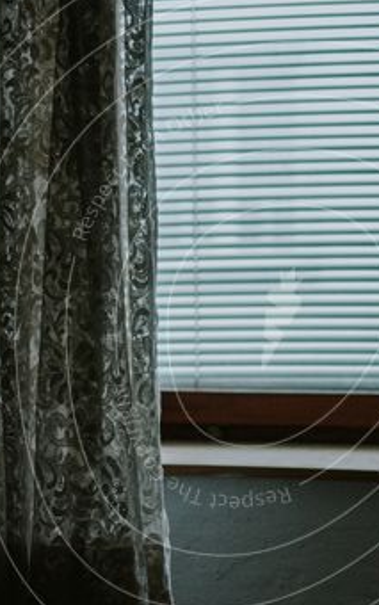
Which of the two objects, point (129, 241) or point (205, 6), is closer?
point (129, 241)

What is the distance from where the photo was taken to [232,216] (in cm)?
261

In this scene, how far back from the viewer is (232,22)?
2.62 meters

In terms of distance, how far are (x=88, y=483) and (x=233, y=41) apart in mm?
842

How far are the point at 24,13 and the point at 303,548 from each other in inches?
36.4

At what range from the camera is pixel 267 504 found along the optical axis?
7.99 feet

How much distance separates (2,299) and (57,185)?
18 centimetres

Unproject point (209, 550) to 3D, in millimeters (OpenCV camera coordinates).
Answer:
(31, 400, 2458)

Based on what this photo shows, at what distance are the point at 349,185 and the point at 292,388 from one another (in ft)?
1.17

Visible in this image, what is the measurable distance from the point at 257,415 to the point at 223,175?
1.35 ft

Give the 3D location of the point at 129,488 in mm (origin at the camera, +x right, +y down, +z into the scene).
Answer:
(-86, 266, 2191)

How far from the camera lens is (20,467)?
2217 millimetres

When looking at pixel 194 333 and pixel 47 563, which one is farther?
pixel 194 333

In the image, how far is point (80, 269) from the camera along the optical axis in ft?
7.24

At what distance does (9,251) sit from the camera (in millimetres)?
2235

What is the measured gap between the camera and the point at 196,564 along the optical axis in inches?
97.1

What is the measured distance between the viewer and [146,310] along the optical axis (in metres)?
2.23

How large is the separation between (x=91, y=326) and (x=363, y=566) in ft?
1.95

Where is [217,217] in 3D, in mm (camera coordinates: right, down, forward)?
(49, -143, 2618)

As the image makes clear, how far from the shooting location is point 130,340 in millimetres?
2208
